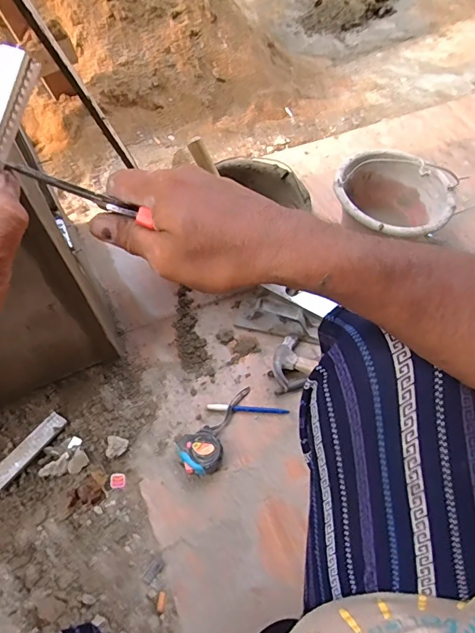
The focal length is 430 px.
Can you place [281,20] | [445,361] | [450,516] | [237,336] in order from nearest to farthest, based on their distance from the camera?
[445,361] → [450,516] → [237,336] → [281,20]

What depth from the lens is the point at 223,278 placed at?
27.7 centimetres

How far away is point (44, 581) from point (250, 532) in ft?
0.994

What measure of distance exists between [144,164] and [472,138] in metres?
0.960

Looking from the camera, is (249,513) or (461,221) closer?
(249,513)

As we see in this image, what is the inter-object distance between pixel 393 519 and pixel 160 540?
458 millimetres

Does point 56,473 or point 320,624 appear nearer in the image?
point 320,624

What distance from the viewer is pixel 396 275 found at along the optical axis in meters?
0.278

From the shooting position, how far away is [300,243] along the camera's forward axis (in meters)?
0.270

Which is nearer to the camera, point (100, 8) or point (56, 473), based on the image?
point (56, 473)

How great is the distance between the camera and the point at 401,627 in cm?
32.0

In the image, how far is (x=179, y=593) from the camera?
65.8 centimetres

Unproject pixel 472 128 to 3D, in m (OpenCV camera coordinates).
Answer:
(0.714, -0.573, 1.259)

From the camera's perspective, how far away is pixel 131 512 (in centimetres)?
70.4

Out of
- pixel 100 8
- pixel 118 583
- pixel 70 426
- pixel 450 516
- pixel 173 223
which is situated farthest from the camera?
pixel 100 8

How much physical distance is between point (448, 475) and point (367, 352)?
113 millimetres

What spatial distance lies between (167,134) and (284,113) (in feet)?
1.260

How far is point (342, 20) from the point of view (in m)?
1.929

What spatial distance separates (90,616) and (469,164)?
1.327 meters

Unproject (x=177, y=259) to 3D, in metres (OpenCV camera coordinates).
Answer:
(-0.037, -0.036, 0.271)

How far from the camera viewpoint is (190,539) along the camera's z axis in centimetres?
69.0

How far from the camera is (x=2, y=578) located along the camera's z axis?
613 millimetres

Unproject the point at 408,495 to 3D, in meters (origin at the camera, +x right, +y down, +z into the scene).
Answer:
(0.140, 0.146, 0.348)
